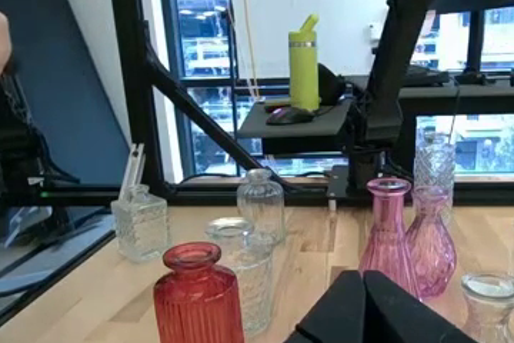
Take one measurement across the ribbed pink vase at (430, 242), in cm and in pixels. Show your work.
Actual size ≈ 11.5 cm
Endpoints: (424, 186), (437, 295)
Size in pixels = sqrt((437 - 424)^2 + (295 - 186)^2) = 110 px
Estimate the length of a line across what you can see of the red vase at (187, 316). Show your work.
Actual size ≈ 4.8 cm
Endpoints: (158, 320), (238, 310)
Size in pixels = sqrt((238 - 158)^2 + (320 - 310)^2) = 81 px
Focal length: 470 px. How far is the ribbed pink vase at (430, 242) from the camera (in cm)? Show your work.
Distance from the camera = focal length * actual size / size in pixels = 470 * 11.5 / 110 = 49.1 cm
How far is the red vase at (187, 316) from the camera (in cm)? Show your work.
Distance from the camera = focal length * actual size / size in pixels = 470 * 4.8 / 81 = 27.9 cm
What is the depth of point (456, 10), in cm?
132.4
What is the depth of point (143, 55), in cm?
70.3
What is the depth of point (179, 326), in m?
0.274
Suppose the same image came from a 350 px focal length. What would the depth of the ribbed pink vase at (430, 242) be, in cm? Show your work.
Distance from the camera = focal length * actual size / size in pixels = 350 * 11.5 / 110 = 36.6 cm
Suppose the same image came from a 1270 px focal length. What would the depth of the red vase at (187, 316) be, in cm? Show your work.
Distance from the camera = focal length * actual size / size in pixels = 1270 * 4.8 / 81 = 75.3 cm
